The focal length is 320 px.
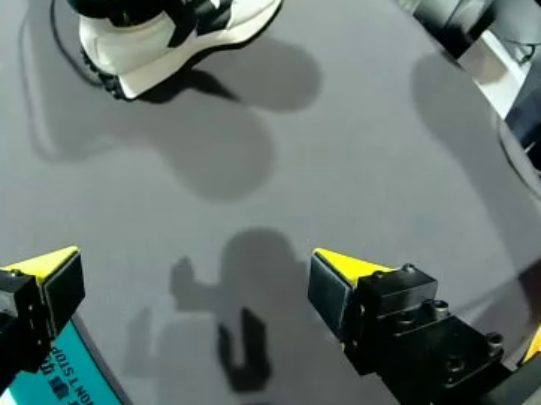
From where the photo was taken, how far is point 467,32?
26.93 inches

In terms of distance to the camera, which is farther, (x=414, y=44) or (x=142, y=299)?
(x=414, y=44)

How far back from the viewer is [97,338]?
10.43 inches

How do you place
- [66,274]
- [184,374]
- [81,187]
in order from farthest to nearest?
[81,187] → [184,374] → [66,274]

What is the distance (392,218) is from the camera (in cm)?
33.1

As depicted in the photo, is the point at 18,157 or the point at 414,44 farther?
the point at 414,44

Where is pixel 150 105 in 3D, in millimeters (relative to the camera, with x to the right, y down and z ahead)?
(-135, -109, 327)

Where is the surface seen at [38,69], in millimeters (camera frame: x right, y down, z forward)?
(-315, -172, 318)

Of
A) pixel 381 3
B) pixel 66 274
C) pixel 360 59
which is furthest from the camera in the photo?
pixel 381 3

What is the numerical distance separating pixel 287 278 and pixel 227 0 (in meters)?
0.30

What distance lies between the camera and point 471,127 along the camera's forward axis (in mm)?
375

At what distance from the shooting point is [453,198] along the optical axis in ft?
1.14

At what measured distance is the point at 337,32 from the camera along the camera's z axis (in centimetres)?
38.2

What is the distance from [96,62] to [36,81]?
0.14 meters

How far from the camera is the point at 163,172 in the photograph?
312 mm

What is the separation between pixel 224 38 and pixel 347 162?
0.669ft

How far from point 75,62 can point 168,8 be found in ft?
0.65

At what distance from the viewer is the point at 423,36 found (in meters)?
0.40

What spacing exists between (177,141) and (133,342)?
21.7 cm

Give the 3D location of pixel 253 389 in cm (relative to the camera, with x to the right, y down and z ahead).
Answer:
(-0.7, 18.8, 27.6)

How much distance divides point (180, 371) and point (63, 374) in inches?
4.37

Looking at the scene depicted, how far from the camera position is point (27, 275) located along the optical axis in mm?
70

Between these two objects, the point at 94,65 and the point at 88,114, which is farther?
the point at 88,114
